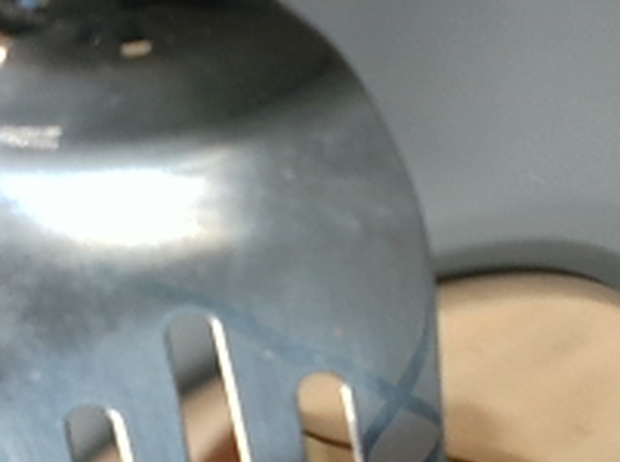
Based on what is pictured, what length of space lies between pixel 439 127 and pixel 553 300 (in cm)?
4.8

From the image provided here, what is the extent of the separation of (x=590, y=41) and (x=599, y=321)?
0.064 m

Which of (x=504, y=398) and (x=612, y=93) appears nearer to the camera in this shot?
(x=612, y=93)

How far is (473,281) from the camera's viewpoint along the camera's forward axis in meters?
0.214

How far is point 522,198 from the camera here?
8.41 inches

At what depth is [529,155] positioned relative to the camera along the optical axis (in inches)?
8.15

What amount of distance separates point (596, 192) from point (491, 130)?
34 millimetres

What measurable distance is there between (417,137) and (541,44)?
0.031 m

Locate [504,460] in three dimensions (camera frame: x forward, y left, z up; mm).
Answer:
(238, -49, -57)

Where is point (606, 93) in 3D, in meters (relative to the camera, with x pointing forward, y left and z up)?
(0.202, -0.063, 0.029)

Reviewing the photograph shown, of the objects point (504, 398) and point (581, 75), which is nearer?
point (581, 75)

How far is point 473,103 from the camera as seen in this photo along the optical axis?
19.6 cm

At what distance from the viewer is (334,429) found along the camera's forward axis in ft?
0.707

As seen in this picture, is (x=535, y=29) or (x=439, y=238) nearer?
(x=535, y=29)

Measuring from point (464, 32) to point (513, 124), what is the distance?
26 mm

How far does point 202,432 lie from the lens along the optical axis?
214mm

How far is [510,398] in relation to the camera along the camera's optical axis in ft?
0.740

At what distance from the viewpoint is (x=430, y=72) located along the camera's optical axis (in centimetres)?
19.0

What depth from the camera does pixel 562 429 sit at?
0.236m

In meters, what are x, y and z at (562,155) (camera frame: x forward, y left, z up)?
(0.209, -0.055, 0.017)
